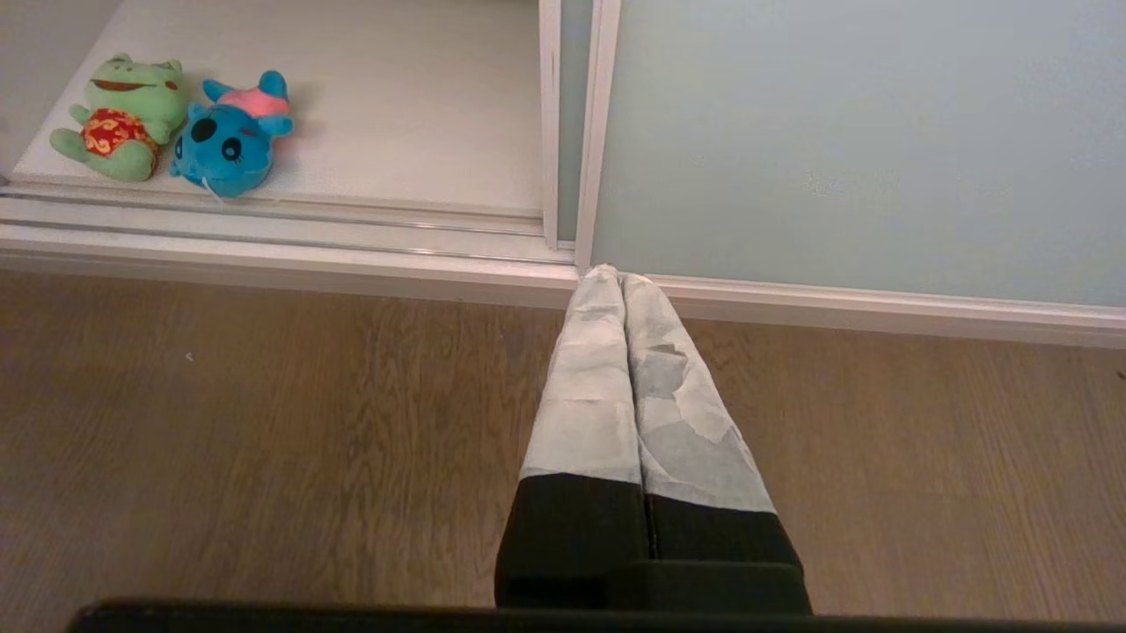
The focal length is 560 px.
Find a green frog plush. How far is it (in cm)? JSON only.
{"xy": [130, 120], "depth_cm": 73.7}
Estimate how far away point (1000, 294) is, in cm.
75.3
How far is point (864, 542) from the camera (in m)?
0.72
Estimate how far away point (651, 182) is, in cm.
58.7
